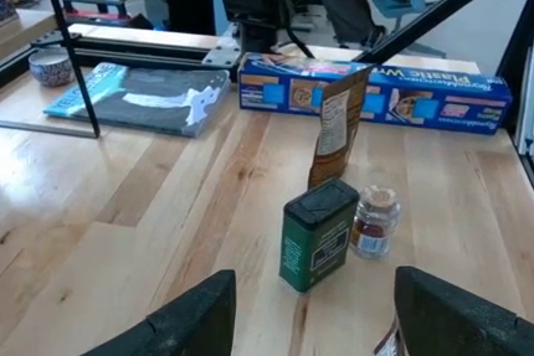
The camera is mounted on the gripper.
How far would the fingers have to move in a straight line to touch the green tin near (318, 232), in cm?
Looks like 19 cm.
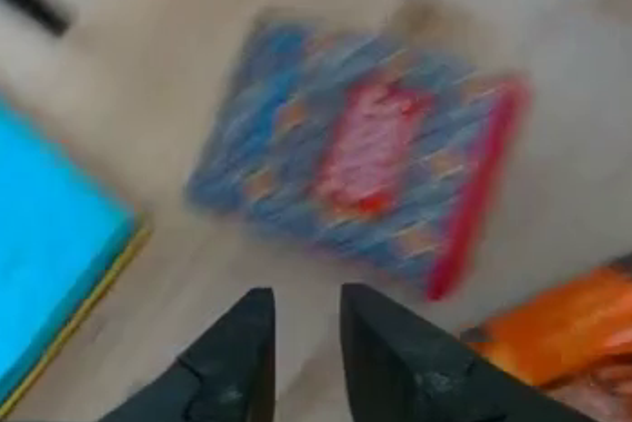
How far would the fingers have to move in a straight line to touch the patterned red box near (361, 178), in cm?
Looks like 6 cm.
